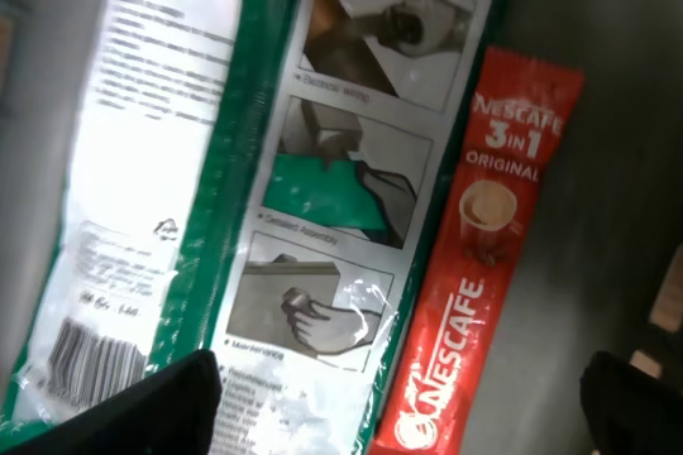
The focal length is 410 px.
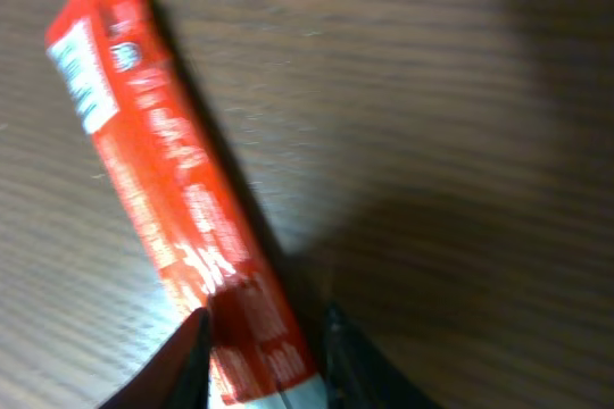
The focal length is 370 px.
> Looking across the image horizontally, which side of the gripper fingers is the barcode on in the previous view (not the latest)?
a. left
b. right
a
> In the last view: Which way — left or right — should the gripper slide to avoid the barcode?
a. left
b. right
b
